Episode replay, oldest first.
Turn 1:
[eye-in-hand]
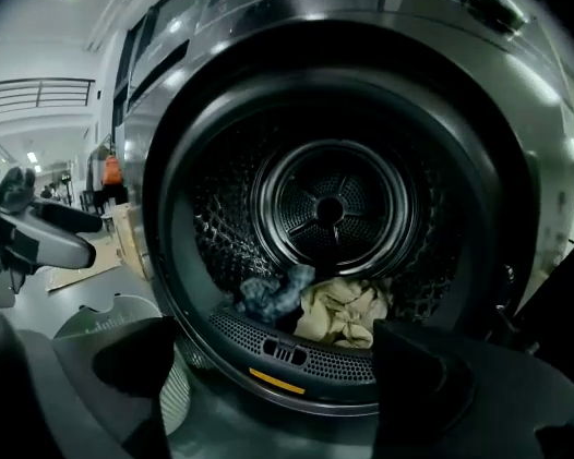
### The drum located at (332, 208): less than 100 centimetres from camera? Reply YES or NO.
YES

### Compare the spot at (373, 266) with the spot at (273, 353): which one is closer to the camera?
the spot at (273, 353)

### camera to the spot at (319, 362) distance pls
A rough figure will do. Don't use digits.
twenty-two centimetres

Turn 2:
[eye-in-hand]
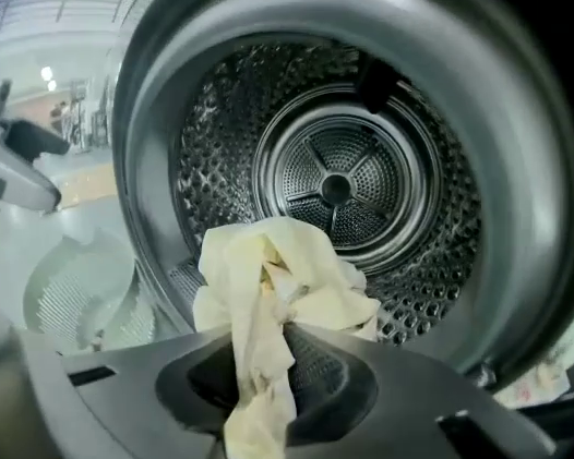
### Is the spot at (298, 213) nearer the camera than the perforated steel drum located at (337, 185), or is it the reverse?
the perforated steel drum located at (337, 185)

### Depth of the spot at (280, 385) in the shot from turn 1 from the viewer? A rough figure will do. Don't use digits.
twenty-one centimetres

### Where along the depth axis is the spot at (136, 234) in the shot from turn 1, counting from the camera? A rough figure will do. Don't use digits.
seventy-five centimetres

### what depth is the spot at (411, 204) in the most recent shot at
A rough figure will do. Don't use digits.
forty-one centimetres

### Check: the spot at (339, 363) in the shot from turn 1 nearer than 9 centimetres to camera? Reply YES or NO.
NO

